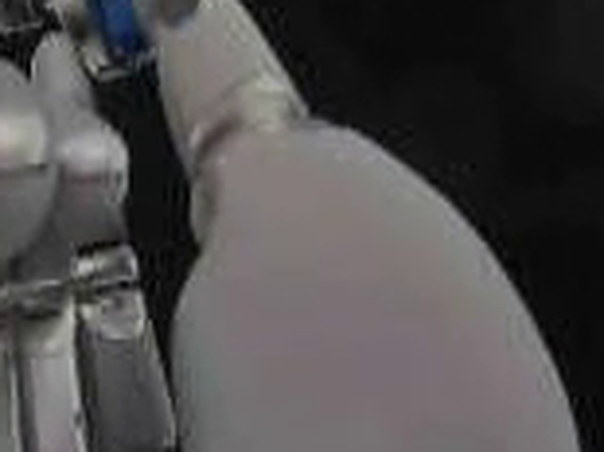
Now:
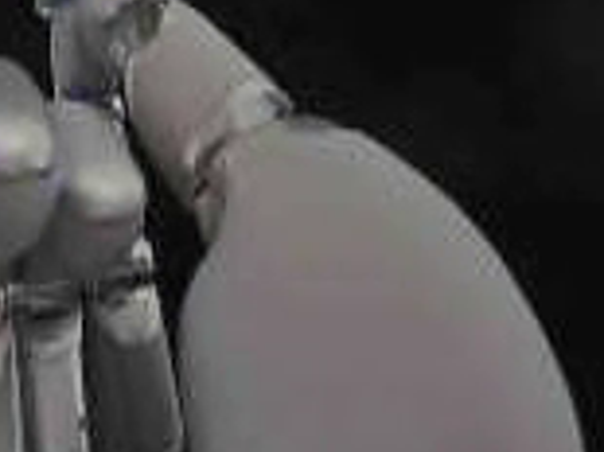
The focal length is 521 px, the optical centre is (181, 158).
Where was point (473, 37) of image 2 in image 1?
[507, 79]
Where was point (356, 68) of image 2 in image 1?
[391, 121]
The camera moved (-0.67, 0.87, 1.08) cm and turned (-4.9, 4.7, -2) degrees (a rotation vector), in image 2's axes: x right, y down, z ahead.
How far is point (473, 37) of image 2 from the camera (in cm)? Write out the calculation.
Match in image 1: (507, 79)
Lens distortion: too large to triangulate
Depth by eye ~ 71.4 cm
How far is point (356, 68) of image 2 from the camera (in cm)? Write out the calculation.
Match in image 1: (391, 121)
Lens distortion: too large to triangulate
Depth by eye ~ 73.2 cm
